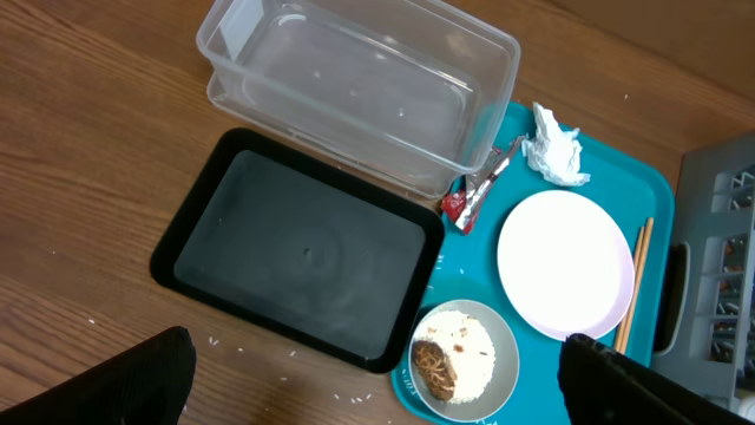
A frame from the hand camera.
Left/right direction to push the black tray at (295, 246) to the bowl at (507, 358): right.
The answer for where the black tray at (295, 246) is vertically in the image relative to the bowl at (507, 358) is up.
